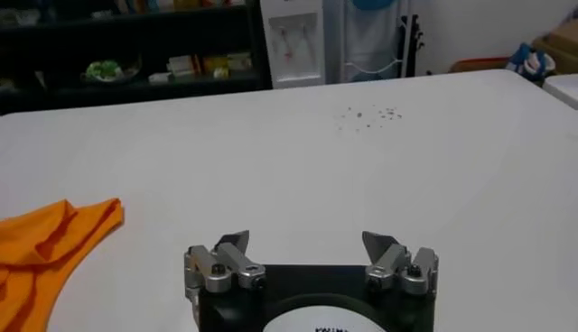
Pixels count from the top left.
Prompt: Are the camera and the spot at (298, 79) separated by more than 80 centimetres? Answer in JSON.
Response: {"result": true}

Prompt: Give me the range from the camera to the spot at (295, 160). Use cm. Answer in JSON.
Response: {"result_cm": 44.6}

Prompt: From where the camera sits, does the spot at (361, 145) lie nearer than the spot at (440, 223)? Answer in JSON.
Response: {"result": false}

Prompt: depth from camera for the spot at (435, 113)
Use cm. Answer in JSON.
Response: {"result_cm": 51.0}

